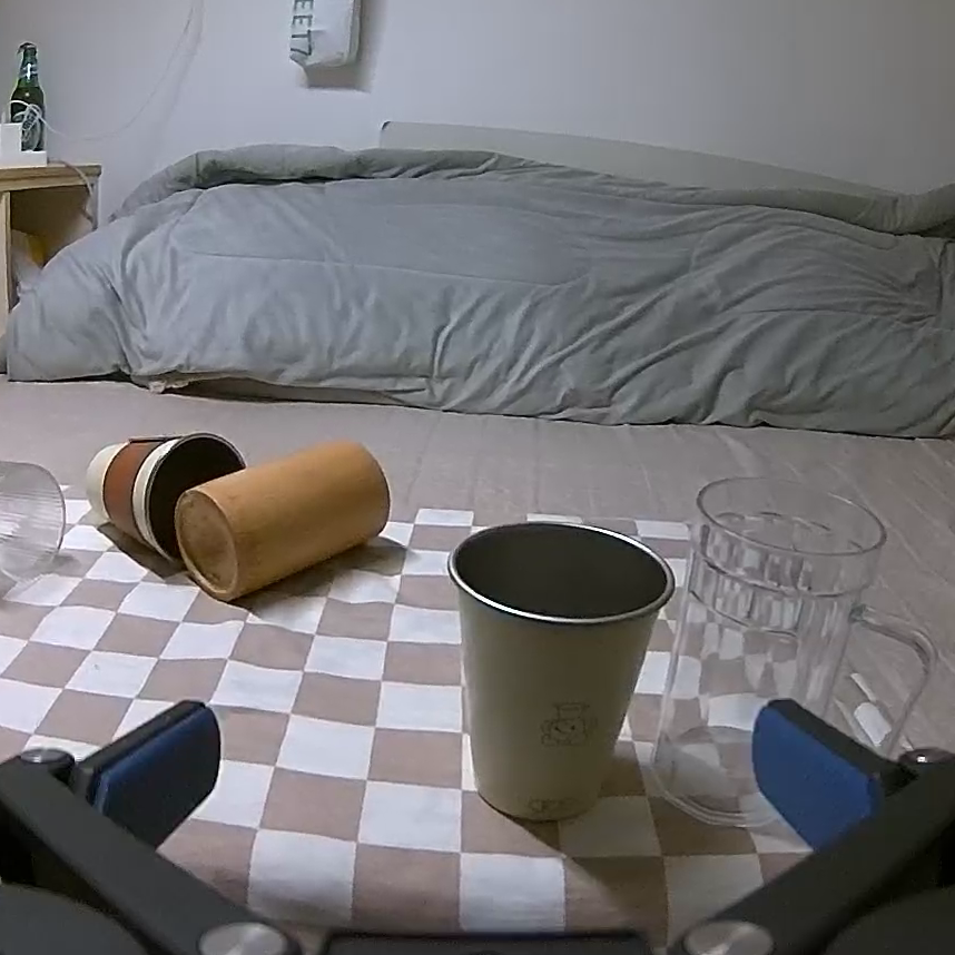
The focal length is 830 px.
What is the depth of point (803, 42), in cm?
132.0
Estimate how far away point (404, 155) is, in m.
1.32
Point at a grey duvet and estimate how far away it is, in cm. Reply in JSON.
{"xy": [429, 279], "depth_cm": 113.5}
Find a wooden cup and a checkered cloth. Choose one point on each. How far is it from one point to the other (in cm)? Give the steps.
Wooden cup: at (255, 525), depth ≈ 44.1 cm
Checkered cloth: at (342, 811), depth ≈ 31.0 cm
Gap in the image plane ≈ 13.1 cm
Depth gap = 44.1 − 31.0 = 13.1 cm
Straight-line distance = √(gap in the image plane² + depth gap²) = √(13.1² + 13.1²) = 18.5 cm
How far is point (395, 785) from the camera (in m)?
0.33
